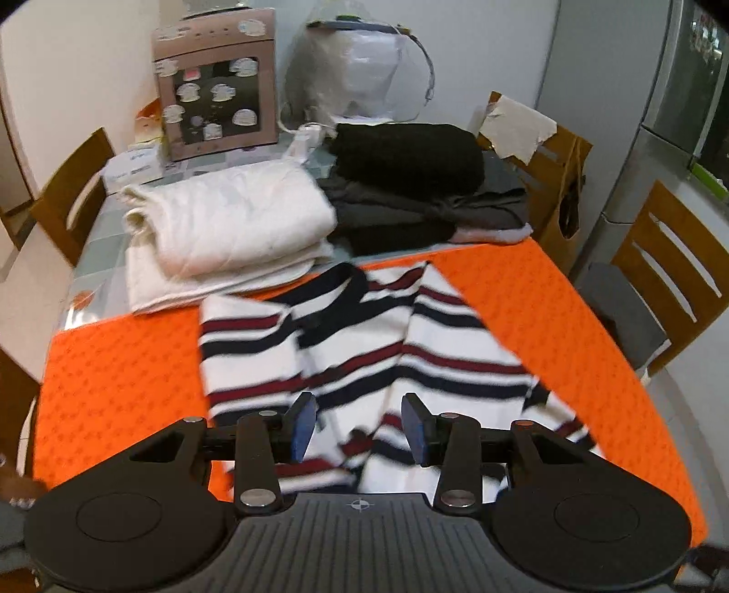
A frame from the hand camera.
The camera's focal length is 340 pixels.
The folded dark clothes near (410, 182) and the spot at (212, 379) are 33.8 centimetres apart.
The printed box near (216, 87) has a depth from the camera of 58.0 centimetres.
The z-distance from the camera to the spot at (596, 249) is 104.4 centimetres.
The z-distance from the camera to the folded dark clothes near (410, 182) is 42.5 centimetres.
